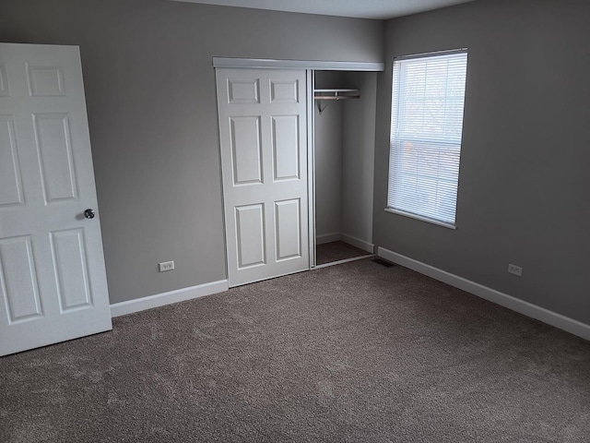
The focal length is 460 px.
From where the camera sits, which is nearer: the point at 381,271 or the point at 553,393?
the point at 553,393

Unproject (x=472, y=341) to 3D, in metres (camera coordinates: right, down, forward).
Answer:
(1.27, 0.86, 3.29)

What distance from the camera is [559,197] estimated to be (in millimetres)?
3320

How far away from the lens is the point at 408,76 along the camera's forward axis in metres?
4.45

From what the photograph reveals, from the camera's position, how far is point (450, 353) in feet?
10.3

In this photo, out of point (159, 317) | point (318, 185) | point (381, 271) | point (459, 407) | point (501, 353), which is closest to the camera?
point (459, 407)

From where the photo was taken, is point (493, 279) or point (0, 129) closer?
point (0, 129)

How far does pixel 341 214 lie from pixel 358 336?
8.25 ft

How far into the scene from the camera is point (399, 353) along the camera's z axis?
3.14 meters

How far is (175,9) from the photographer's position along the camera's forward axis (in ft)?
11.7

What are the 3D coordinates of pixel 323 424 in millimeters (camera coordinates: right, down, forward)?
(151, 1089, 2463)

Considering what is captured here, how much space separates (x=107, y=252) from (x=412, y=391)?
98.8 inches

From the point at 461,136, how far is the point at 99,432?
3480 mm

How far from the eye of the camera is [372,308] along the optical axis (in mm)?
3820

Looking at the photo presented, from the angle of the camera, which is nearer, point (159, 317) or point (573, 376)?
point (573, 376)

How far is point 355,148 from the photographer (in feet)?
17.4

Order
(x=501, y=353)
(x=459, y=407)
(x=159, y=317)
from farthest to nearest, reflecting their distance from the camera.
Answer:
1. (x=159, y=317)
2. (x=501, y=353)
3. (x=459, y=407)

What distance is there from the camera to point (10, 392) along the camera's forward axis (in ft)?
9.11

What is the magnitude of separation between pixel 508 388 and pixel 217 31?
3.36 m

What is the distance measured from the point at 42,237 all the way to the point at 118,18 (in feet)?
5.52

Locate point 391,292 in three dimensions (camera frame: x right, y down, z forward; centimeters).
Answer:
(87, 64, 415)

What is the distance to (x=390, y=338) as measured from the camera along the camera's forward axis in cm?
334

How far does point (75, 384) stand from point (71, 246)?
0.97m
